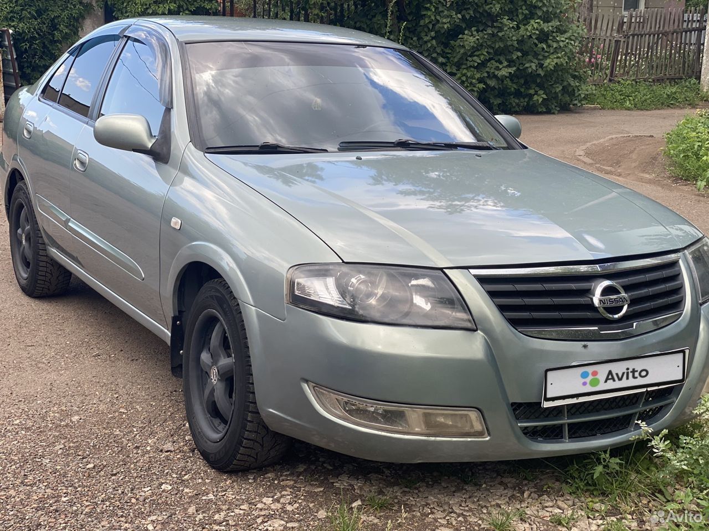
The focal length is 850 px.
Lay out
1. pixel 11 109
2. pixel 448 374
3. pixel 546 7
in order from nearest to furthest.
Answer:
1. pixel 448 374
2. pixel 11 109
3. pixel 546 7

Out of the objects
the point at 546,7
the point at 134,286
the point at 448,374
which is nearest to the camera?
the point at 448,374

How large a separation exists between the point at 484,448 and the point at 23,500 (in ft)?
5.21

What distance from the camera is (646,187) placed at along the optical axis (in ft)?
28.4

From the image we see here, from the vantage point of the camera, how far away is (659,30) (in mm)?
17688

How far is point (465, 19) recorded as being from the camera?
14.0 metres

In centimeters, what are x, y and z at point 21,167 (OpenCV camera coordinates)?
(-204, -60, 521)

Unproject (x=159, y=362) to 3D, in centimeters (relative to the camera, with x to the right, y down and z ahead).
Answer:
(-99, 49, 431)

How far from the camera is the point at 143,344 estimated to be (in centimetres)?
456

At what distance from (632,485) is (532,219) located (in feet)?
3.20

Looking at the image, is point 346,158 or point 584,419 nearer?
point 584,419

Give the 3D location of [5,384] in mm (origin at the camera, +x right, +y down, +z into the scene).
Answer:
(-1639, 560, 3996)

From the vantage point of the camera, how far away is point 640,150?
410 inches

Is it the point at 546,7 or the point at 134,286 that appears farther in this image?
the point at 546,7

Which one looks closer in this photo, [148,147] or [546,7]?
[148,147]

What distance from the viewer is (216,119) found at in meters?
3.61

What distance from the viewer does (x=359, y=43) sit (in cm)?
440

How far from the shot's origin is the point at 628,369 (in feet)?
8.86

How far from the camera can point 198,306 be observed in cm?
315

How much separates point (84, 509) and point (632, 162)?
8.35 metres

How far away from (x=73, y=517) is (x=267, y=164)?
57.8 inches

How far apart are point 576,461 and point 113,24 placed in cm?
351

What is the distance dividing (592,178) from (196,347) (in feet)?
5.95
